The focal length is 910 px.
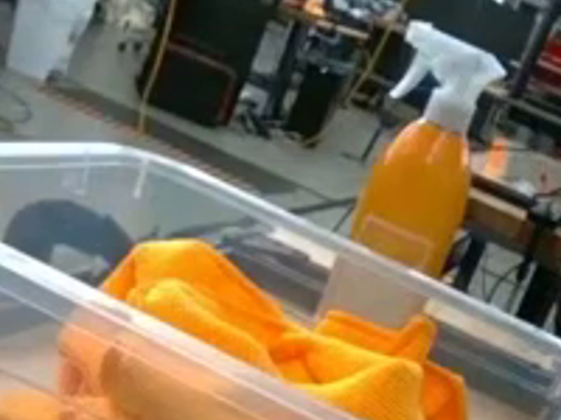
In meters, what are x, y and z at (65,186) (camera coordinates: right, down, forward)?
(-0.088, -0.009, 0.431)

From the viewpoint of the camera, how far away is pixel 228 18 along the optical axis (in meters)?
5.58

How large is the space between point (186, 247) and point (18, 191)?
0.07 m

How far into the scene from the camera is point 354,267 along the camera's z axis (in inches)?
16.88

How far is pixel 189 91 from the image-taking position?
5689mm

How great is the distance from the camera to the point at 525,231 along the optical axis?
1.75 m

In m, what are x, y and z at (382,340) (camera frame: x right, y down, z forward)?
(0.045, 0.057, 0.399)

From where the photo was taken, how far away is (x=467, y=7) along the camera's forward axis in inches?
207.81

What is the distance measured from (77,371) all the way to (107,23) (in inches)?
222.81

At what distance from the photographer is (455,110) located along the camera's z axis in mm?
658

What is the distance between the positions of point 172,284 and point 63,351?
5.8 cm

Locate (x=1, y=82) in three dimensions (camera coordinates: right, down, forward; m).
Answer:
(-1.341, -0.618, 5.166)

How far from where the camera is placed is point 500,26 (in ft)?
17.04

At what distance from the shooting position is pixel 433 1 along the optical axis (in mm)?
5370

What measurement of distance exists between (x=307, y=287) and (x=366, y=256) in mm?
33

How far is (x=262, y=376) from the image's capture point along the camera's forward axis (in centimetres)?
25.9
